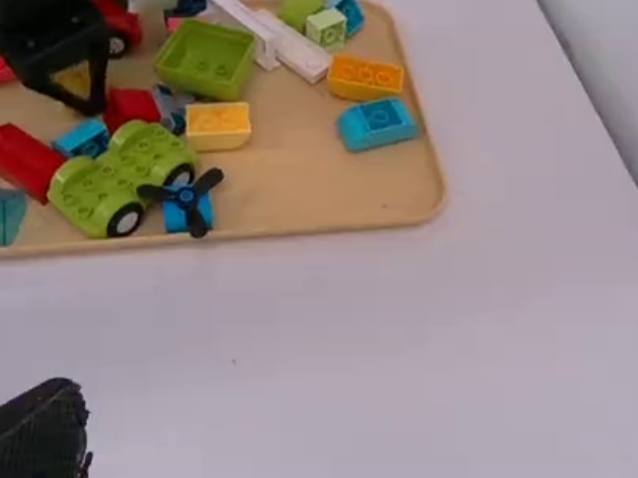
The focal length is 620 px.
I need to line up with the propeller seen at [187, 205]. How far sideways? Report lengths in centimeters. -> left: 13.5 cm
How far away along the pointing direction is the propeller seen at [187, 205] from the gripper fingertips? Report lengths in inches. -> 12.0 in
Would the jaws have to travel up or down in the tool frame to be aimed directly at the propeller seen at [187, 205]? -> down
